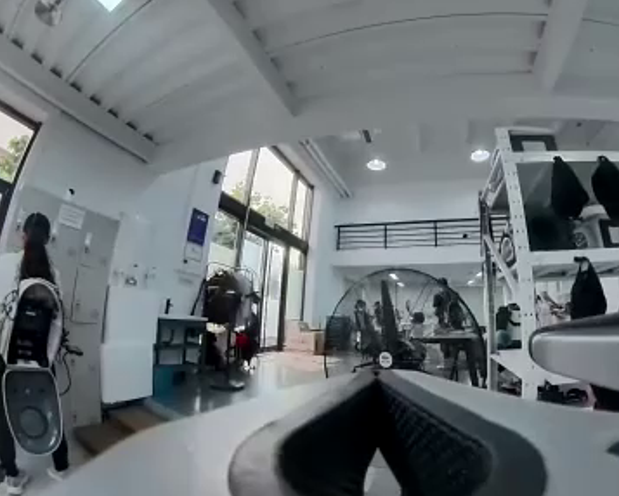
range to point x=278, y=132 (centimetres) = 217
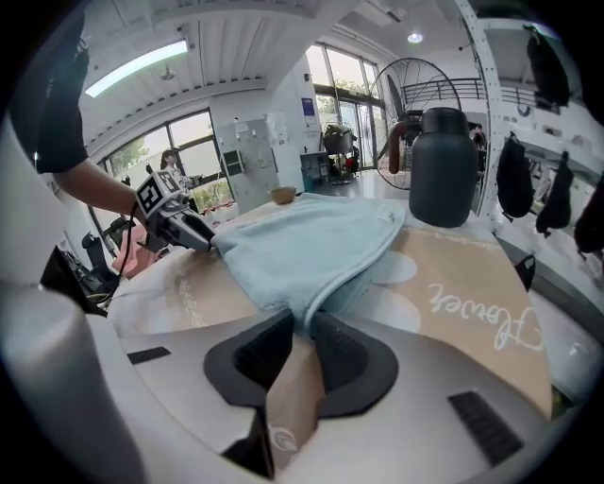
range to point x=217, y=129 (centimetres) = 190
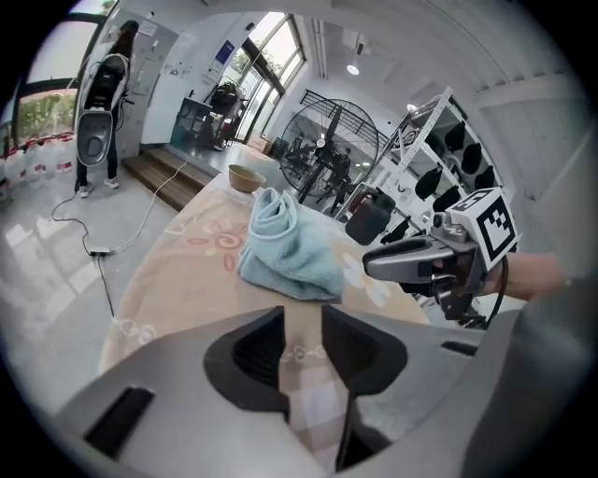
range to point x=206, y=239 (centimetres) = 19
